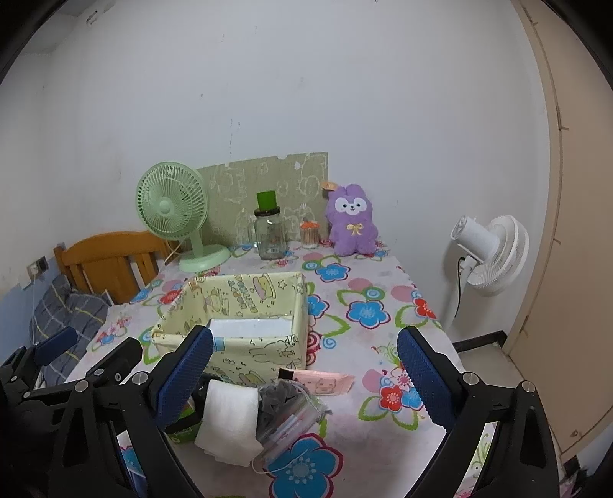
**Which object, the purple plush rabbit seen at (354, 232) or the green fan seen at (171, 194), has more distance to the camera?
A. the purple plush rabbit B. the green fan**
A

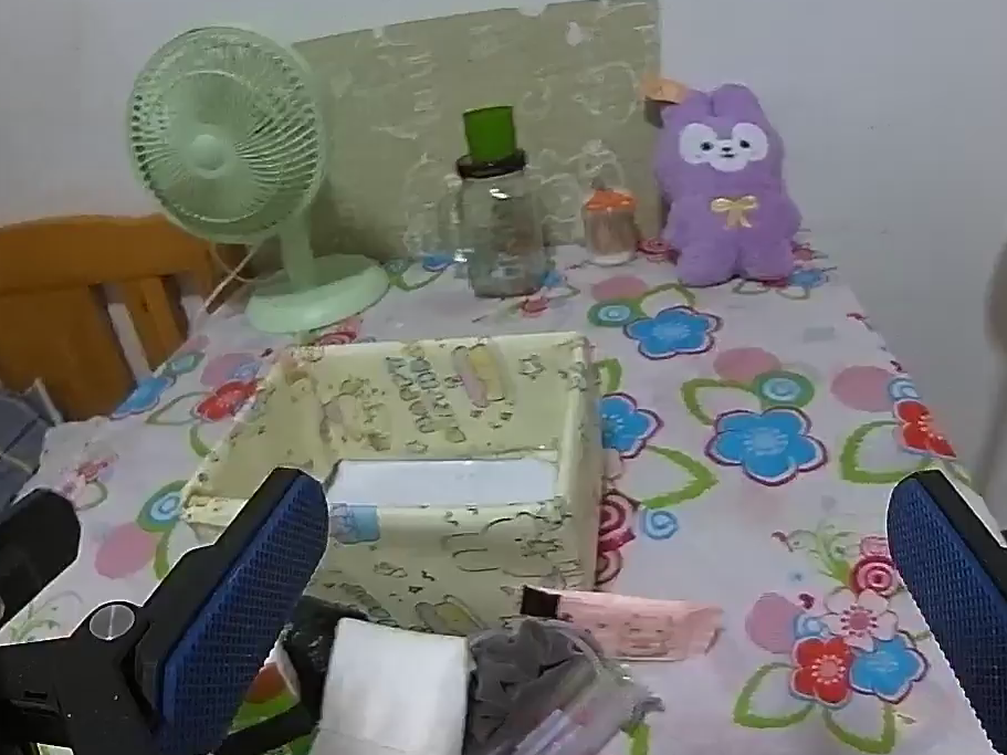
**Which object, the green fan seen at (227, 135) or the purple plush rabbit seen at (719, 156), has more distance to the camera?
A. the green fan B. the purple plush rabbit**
B

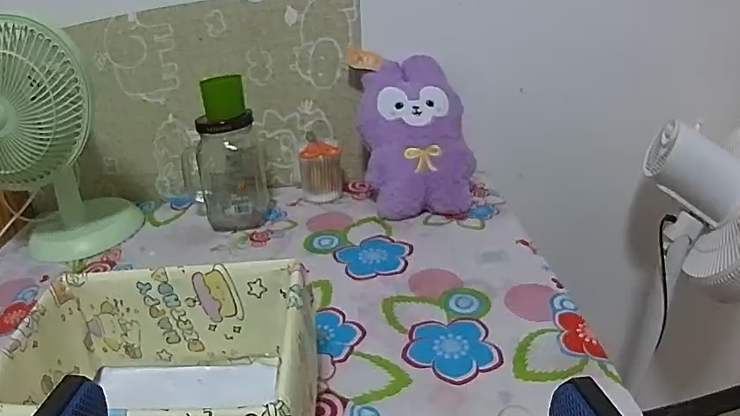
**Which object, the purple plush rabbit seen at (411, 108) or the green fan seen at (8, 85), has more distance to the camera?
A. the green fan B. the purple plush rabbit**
B

